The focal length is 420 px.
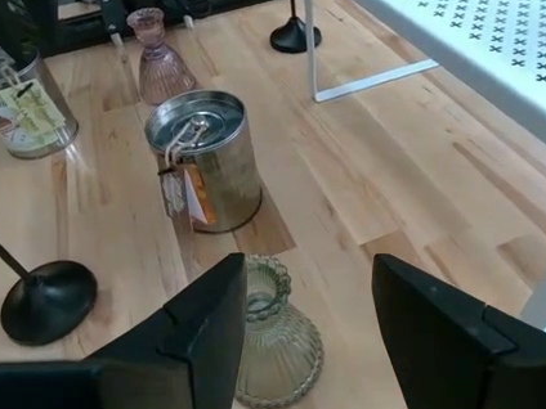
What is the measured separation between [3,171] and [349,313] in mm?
381

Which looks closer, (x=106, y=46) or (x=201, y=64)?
(x=201, y=64)

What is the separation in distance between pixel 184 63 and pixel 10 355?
35.8 cm

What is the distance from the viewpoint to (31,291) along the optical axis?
0.986ft

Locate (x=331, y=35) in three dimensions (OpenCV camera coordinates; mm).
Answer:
(80, -230, 560)

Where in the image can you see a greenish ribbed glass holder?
(276, 332)

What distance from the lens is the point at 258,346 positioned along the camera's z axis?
0.233 m

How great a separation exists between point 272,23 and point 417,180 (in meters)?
0.359

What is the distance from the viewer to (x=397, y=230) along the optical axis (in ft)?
1.099

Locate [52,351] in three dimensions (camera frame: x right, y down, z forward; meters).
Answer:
(-0.156, 0.104, 0.295)

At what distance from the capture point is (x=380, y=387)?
257 millimetres

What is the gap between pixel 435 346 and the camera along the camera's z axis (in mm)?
73

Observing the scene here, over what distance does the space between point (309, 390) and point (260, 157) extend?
223 millimetres

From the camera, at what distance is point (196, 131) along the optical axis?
30.4cm

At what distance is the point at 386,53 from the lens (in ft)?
1.691

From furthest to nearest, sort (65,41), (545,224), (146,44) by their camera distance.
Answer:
(65,41) → (146,44) → (545,224)

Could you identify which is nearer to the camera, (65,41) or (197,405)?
(197,405)

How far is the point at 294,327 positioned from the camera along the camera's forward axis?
0.798 feet
